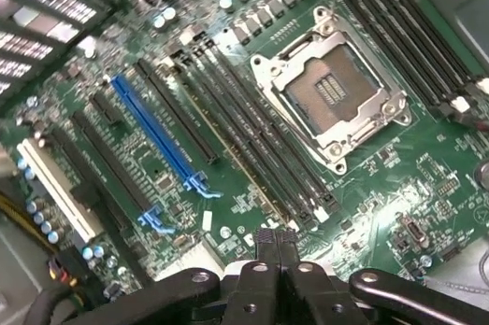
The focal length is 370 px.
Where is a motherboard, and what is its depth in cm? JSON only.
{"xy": [279, 82], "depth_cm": 25.8}
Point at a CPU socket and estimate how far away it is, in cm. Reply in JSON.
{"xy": [326, 82], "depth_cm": 25.9}
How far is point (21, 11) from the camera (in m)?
0.212
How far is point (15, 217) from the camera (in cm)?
26.4
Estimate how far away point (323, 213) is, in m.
0.243
